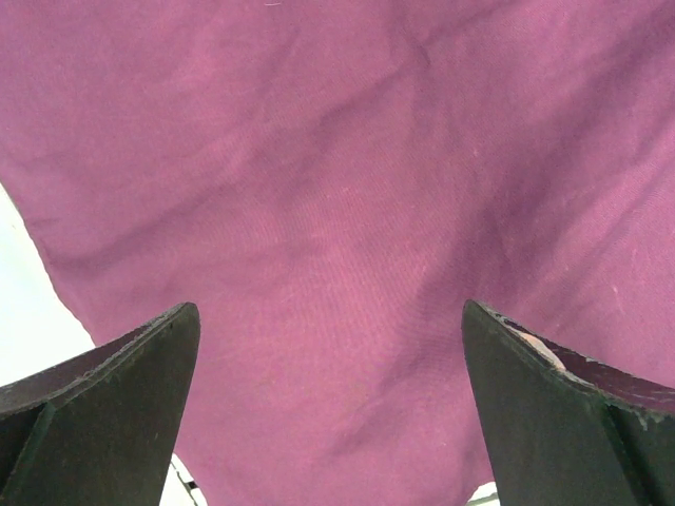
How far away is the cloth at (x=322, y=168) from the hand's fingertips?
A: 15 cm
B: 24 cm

A

